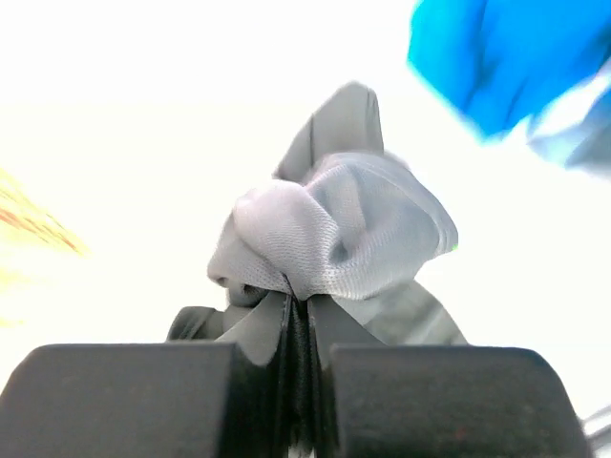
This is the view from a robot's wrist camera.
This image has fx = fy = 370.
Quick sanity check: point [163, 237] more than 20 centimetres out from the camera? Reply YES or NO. YES
